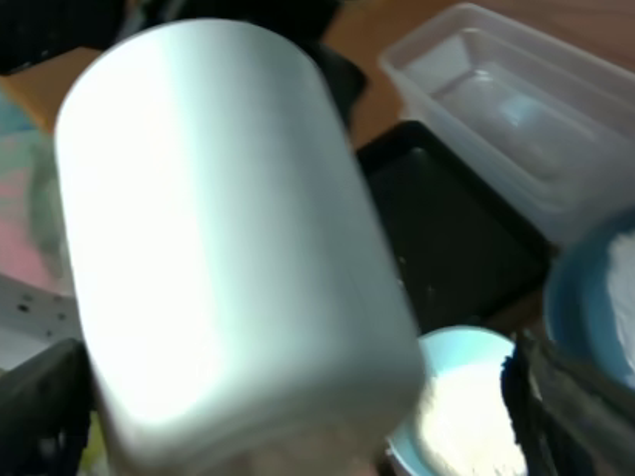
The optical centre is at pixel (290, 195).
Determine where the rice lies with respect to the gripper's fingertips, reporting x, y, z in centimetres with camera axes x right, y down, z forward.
(13.2, 15.1, 27.4)
